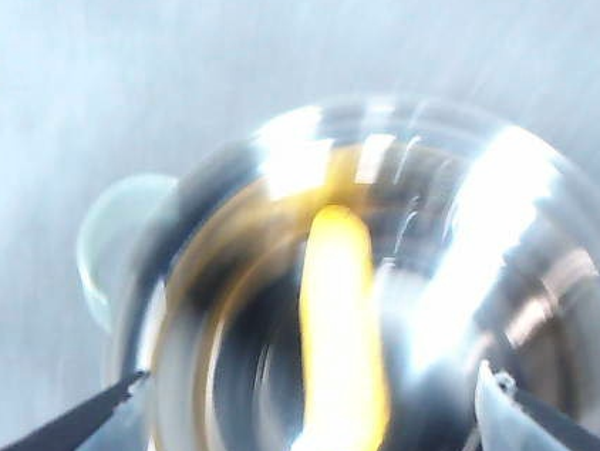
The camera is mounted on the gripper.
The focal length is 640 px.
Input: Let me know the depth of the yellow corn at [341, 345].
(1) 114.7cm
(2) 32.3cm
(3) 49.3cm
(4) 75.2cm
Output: (2) 32.3cm
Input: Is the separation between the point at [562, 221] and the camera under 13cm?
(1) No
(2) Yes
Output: (1) No
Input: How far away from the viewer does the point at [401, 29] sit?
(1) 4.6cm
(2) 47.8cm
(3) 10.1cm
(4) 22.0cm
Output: (2) 47.8cm
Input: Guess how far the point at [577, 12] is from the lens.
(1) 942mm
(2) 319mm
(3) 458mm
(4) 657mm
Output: (3) 458mm
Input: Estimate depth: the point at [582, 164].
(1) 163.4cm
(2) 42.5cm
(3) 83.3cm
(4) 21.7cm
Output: (2) 42.5cm
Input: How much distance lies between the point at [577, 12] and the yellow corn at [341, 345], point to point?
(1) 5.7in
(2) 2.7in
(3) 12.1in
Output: (3) 12.1in
